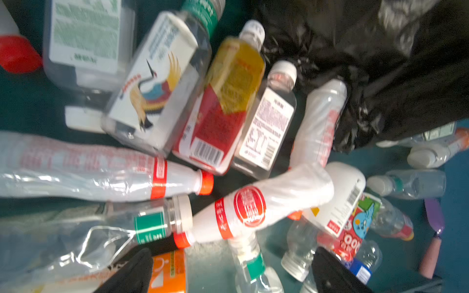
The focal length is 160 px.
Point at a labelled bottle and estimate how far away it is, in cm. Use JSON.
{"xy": [206, 145], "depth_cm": 17.0}
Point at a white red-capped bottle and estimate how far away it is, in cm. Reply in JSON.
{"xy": [46, 167], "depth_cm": 13.5}
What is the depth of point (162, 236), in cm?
18.2
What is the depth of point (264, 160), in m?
0.223
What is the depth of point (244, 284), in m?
0.243
